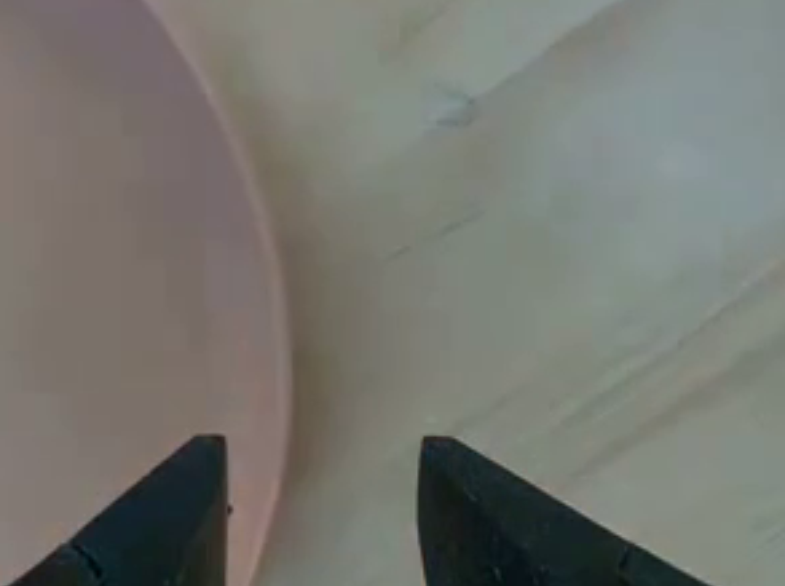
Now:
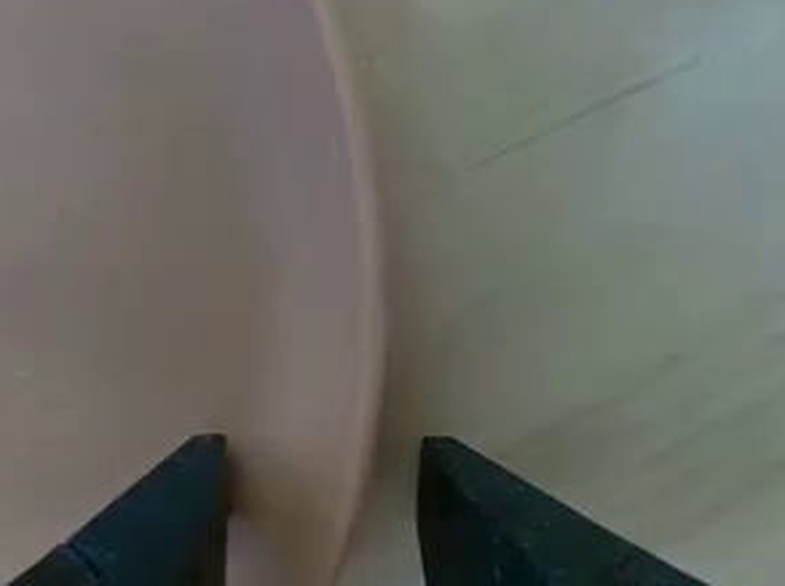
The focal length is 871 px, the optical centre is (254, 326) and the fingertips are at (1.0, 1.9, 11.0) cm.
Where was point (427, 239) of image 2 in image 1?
[335, 308]
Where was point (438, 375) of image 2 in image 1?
[352, 389]
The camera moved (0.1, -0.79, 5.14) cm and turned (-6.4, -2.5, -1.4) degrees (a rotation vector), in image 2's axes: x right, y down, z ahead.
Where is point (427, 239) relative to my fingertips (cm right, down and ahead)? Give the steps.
Same point in image 1: (335, 308)
Lens distortion: small
Corrected for the turn = (335, 308) rotated by (6.4, 2.5, 1.4) degrees = (376, 212)
Shift in x = 376 - 427 = -51 px
Pixels from centre = 376 - 254 = 122 px
Depth = (focal length · move right - pixels from centre · move ahead) / shift = (871 · 0.1 - 122 · 5.14) / (-51) = (87.1 - 627.08) / (-51) = -539.98 / (-51) = 10.6 cm
Right of the camera = (x - centre x) · depth / focal length = (427 - 254) · 10.6 / 871 = 2.1 cm
Down from the camera = (y - centre y) · depth / focal length = (239 - 326) · 10.6 / 871 = -1.1 cm
Offset = (right, down, depth) - fingertips = (2.1, -1.1, 10.6) - (1.0, 1.9, 11.0) = (1.1, -3.0, -0.4) cm
Between the fingers? no
